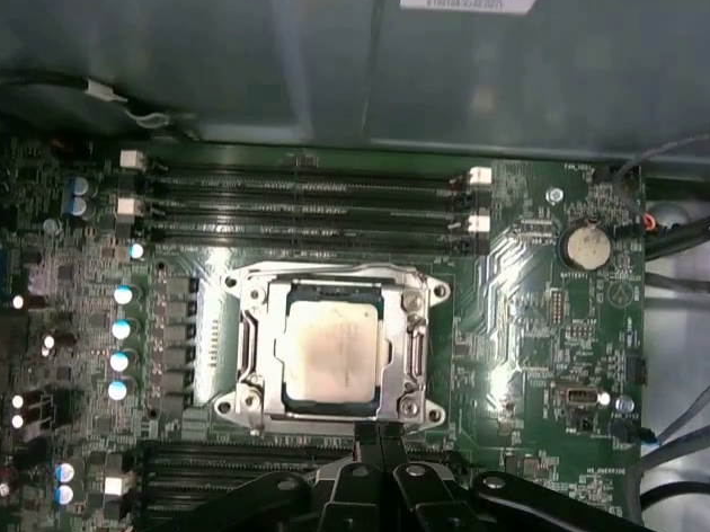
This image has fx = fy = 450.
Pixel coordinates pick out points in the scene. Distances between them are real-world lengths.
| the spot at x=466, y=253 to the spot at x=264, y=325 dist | 93 mm |
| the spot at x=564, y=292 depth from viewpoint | 206 mm |
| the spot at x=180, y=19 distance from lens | 116 mm |
